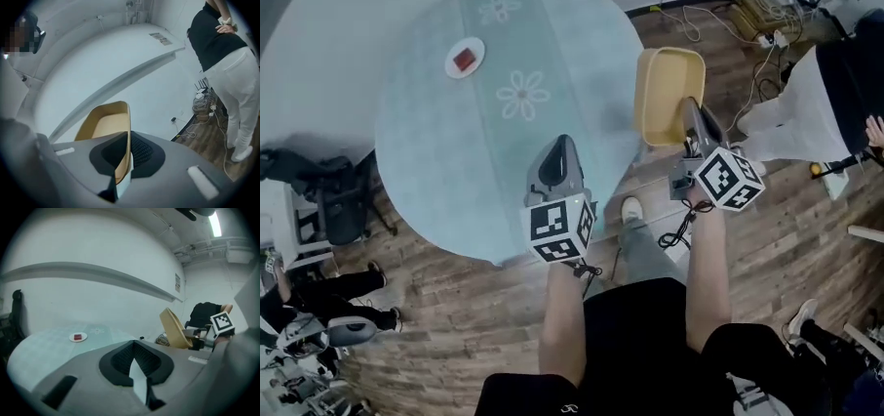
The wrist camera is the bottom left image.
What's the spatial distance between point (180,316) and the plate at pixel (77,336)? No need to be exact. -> Around 116 inches.
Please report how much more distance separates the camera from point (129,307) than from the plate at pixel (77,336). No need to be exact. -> by 26 inches
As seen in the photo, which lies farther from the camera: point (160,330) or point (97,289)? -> Point (160,330).
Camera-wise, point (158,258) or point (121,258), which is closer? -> Point (121,258), I think.
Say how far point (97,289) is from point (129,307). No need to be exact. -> Around 23 inches.
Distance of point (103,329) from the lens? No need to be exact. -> I'd estimate 27 inches.
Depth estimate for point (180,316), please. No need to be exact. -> 81 inches.
